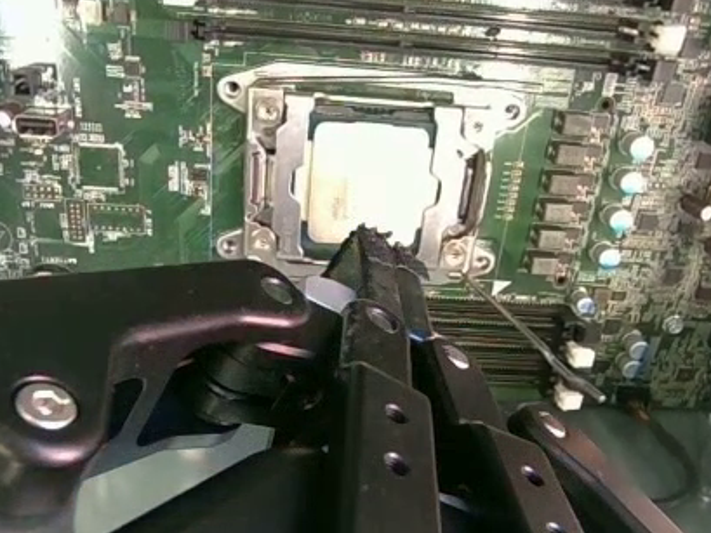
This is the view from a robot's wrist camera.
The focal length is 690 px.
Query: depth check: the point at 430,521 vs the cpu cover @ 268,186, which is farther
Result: The cpu cover @ 268,186
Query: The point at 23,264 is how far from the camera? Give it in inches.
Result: 9.8 inches
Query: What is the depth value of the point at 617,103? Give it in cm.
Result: 24.0 centimetres
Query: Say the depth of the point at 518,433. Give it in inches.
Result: 4.5 inches
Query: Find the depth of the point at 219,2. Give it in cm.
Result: 21.5 centimetres
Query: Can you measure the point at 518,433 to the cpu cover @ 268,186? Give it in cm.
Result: 14.7 centimetres
